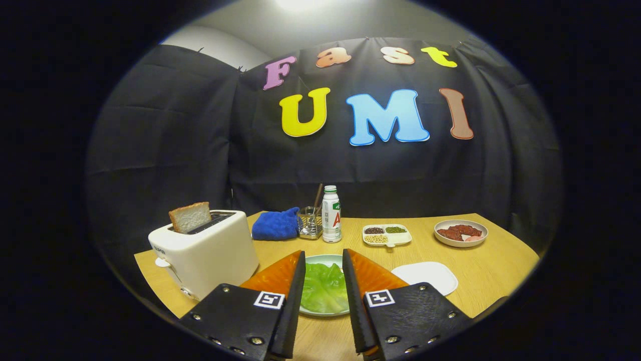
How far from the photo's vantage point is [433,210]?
628mm

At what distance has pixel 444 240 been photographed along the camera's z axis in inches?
14.16

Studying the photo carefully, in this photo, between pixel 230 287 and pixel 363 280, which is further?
pixel 363 280

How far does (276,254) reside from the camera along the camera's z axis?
1.361 feet

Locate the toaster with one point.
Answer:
(205, 252)

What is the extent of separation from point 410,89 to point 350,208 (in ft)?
2.427

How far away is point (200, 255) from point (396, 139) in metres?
0.767

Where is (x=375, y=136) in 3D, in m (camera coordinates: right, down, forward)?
(0.220, -0.260, 0.680)

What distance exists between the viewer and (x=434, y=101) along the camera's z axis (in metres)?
0.541

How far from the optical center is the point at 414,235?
47.4 centimetres

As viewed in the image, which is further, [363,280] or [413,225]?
[413,225]

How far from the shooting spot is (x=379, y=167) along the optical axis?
68.8 centimetres

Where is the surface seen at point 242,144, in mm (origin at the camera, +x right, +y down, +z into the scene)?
(-582, -340, 998)

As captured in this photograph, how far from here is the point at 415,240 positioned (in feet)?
1.432

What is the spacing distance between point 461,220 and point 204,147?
1.447 m

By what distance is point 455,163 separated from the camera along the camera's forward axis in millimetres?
560

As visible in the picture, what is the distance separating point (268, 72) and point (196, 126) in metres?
0.710

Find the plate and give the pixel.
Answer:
(320, 258)

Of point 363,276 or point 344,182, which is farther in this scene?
point 344,182
